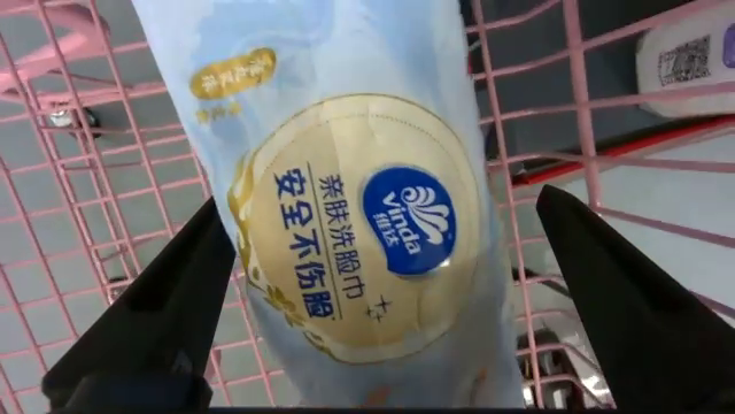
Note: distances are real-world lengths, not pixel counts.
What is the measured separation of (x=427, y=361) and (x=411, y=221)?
3.5 cm

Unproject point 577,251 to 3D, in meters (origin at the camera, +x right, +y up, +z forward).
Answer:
(0.057, -0.010, 0.103)

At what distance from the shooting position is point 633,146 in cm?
28.9

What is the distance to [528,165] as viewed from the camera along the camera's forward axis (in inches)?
11.18

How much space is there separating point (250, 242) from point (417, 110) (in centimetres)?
4.5

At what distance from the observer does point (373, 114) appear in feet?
0.250

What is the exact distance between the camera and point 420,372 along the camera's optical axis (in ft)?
0.297

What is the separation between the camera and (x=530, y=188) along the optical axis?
0.946ft

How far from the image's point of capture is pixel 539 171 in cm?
28.5

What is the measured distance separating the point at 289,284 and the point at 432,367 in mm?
39

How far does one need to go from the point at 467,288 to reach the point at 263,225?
0.049 metres

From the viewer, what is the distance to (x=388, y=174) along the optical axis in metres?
0.078

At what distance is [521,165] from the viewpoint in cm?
28.4

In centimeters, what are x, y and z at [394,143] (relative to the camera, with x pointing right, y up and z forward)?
(0.6, 1.4, 7.7)

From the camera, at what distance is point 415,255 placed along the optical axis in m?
0.084

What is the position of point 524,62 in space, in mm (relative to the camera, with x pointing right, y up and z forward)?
(113, 108, 272)
